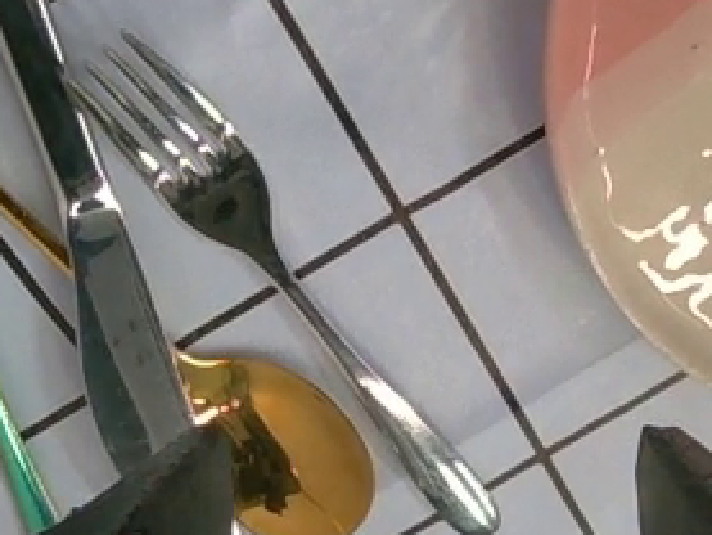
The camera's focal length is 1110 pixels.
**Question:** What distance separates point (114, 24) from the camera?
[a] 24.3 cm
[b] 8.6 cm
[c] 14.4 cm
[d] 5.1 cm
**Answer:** [a]

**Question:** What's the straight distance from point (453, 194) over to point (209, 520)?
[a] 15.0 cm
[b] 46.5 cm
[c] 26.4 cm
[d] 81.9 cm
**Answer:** [a]

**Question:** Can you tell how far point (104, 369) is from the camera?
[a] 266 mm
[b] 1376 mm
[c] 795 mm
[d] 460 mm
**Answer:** [a]

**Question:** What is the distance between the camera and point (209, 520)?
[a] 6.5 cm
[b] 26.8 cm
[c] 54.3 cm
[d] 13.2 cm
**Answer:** [d]

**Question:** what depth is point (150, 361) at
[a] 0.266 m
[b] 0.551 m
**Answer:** [a]

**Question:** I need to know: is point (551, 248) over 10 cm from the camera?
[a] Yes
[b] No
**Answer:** [a]

